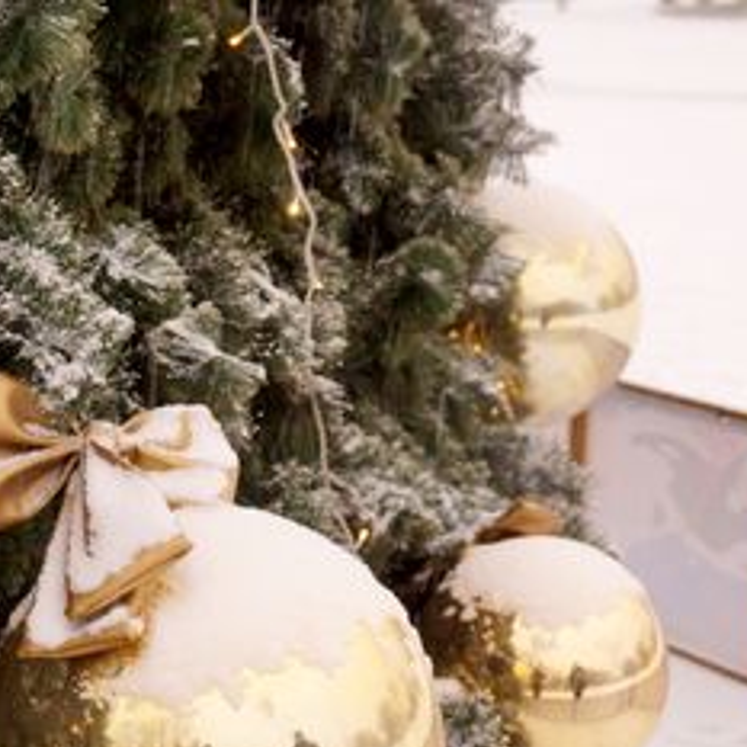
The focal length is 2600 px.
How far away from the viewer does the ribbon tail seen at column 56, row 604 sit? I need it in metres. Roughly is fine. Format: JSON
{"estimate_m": 1.6}
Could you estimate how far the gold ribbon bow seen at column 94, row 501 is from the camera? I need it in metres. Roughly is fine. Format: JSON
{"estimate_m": 1.6}
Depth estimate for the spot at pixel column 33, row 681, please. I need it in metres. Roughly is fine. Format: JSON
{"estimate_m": 1.6}
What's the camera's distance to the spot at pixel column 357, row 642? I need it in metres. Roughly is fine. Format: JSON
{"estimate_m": 1.6}
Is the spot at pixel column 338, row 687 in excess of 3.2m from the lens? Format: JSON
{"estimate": false}
